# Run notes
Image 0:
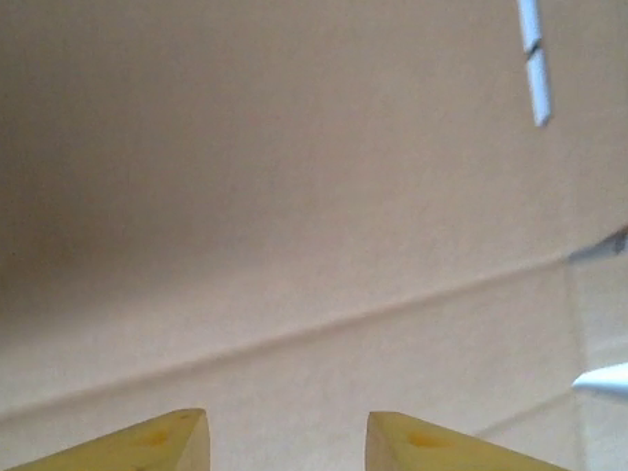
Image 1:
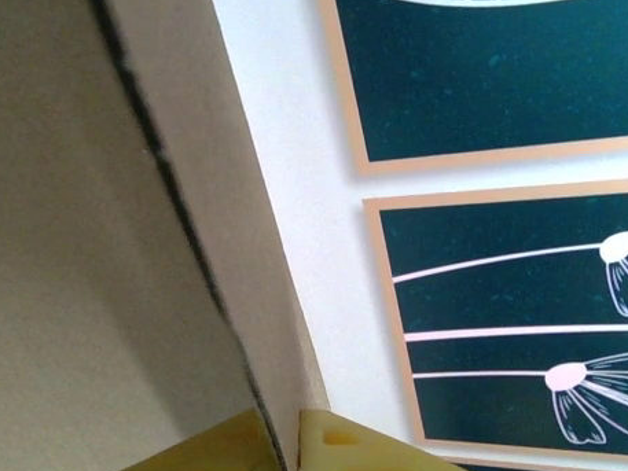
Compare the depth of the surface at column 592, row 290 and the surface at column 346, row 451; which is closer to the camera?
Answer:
The surface at column 346, row 451
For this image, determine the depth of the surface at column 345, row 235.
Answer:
Roughly 17.5 inches
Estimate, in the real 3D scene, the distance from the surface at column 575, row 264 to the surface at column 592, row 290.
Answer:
Roughly 1.2 inches
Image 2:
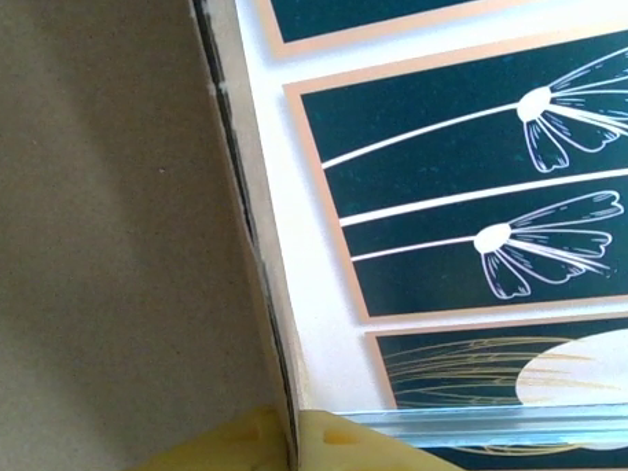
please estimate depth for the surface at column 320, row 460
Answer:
Roughly 2.9 inches
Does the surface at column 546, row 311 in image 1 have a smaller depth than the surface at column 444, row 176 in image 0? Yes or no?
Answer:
No
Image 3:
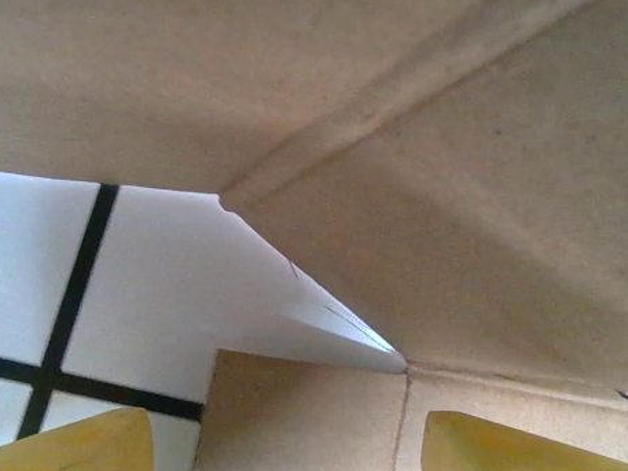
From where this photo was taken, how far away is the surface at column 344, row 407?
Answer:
Roughly 4.9 inches
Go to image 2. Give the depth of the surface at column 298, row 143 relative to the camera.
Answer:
Roughly 17.3 inches
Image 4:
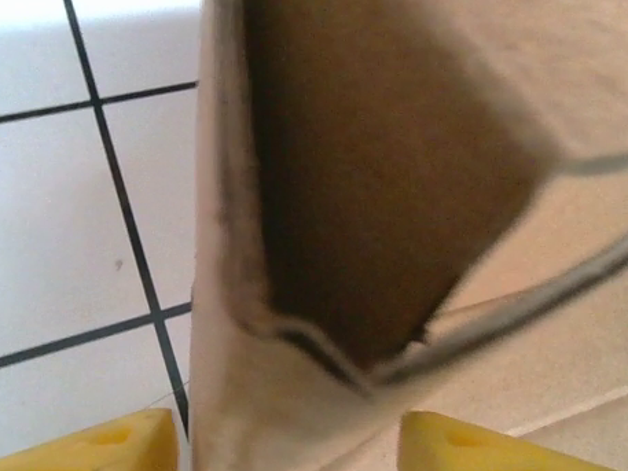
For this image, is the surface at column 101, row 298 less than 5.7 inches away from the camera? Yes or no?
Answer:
No
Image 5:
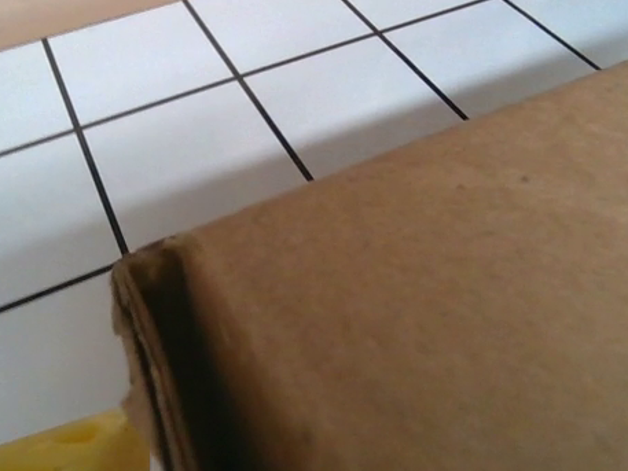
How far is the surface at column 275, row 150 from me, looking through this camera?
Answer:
Roughly 11.6 inches
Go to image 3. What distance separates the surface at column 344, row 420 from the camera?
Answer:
Roughly 4.9 inches
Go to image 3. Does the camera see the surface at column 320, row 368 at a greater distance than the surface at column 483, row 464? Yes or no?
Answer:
Yes
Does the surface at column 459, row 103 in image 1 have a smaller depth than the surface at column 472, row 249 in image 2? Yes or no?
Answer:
Yes
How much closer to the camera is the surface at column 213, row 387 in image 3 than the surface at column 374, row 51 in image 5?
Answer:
9.3 inches
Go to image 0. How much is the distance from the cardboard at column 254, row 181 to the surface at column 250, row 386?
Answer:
Roughly 2.3 inches
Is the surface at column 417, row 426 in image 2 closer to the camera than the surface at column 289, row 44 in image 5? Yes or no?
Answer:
No
